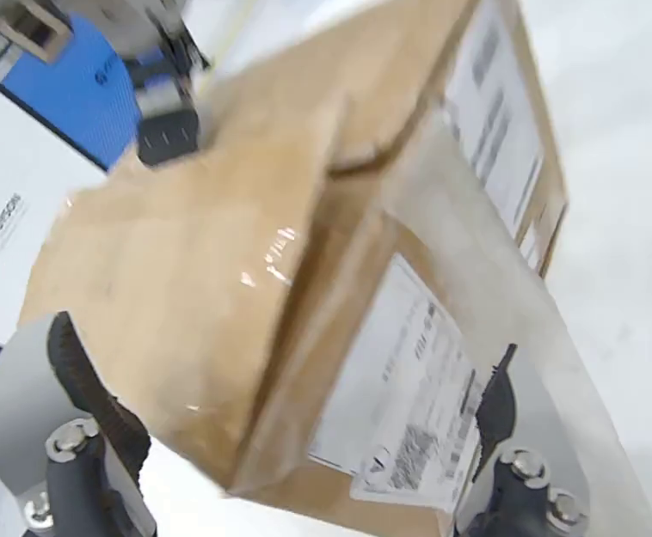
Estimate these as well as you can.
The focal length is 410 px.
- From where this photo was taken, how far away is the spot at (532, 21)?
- Around 425 mm.
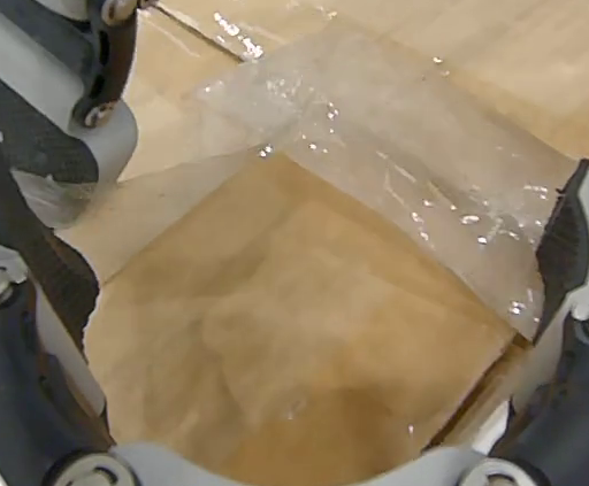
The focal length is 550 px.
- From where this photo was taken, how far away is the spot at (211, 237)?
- Around 167 mm.
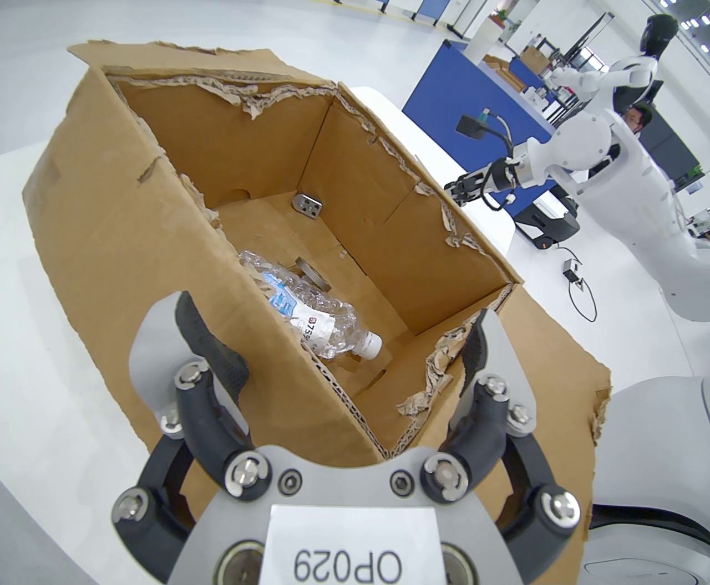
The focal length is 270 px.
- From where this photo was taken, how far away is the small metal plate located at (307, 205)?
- Around 383 mm.
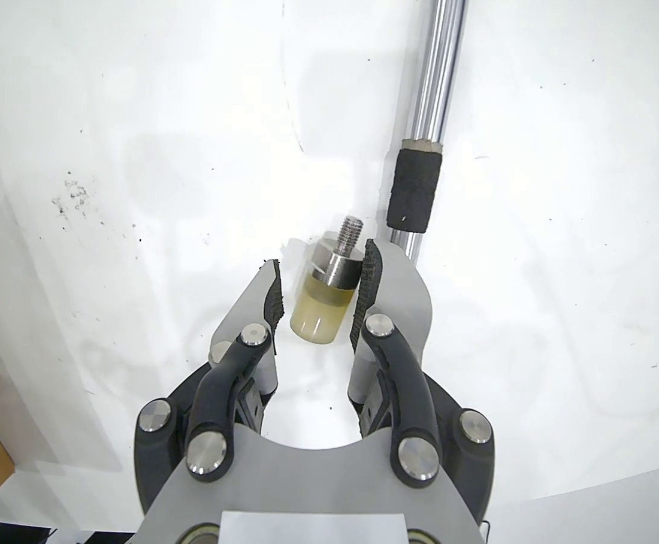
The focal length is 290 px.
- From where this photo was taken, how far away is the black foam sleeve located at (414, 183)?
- Around 115 mm.
